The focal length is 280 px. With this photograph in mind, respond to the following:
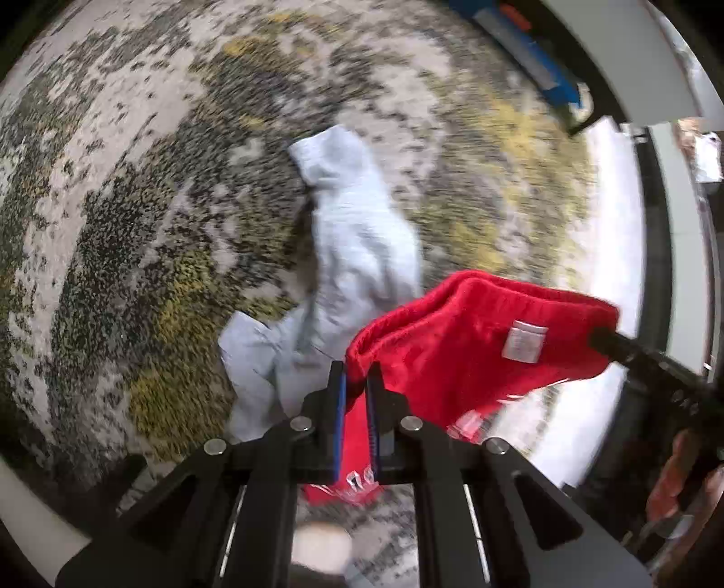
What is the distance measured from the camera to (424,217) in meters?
0.313

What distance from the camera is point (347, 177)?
24.4 centimetres

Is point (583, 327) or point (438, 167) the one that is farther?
point (438, 167)

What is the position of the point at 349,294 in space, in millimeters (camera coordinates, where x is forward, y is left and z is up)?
(232, 6, 3)

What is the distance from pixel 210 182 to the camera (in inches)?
9.21

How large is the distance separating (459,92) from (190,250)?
0.439 meters

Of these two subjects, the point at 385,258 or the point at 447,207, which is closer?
the point at 385,258

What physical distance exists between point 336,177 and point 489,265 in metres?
0.239

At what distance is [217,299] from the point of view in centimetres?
24.4

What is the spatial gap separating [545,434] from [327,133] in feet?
2.244

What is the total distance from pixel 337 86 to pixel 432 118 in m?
0.135

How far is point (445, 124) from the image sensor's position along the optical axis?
321 mm

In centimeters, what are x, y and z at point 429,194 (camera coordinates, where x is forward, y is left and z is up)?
(31.4, -8.9, 12.4)

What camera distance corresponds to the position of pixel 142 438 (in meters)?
0.215

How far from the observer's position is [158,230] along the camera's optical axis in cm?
21.9

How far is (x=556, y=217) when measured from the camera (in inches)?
16.37

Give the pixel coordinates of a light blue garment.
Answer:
(357, 225)

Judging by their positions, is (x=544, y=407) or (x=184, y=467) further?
(x=544, y=407)
